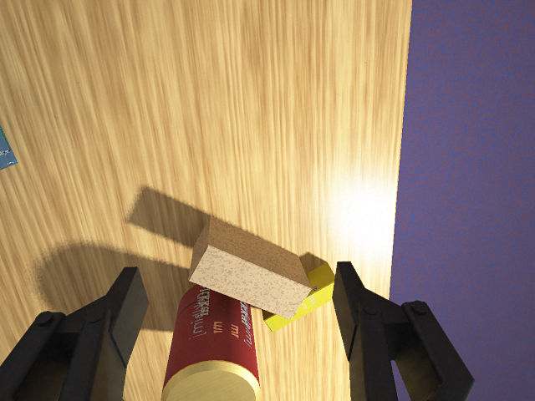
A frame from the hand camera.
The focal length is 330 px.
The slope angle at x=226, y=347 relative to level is 90 degrees.
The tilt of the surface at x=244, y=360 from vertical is 0 degrees.
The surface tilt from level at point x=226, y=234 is 90 degrees.
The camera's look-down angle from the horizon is 68 degrees.
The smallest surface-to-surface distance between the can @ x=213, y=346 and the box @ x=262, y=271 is 19 mm.
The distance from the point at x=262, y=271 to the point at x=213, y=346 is 67 mm.
